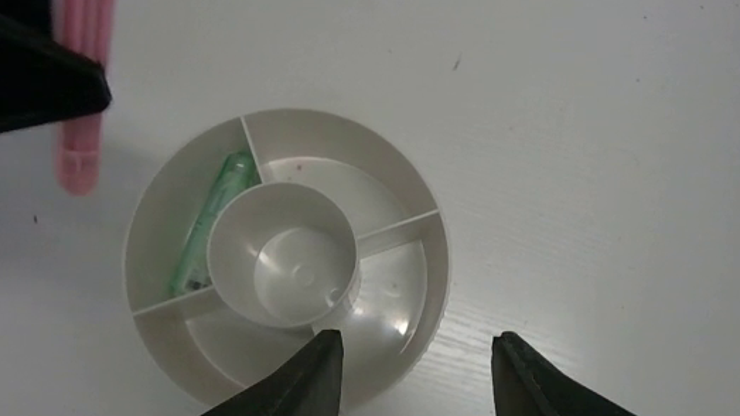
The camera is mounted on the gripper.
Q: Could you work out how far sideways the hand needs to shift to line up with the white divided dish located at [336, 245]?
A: left by 3.5 cm
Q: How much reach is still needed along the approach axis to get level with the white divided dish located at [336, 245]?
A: 8.3 cm
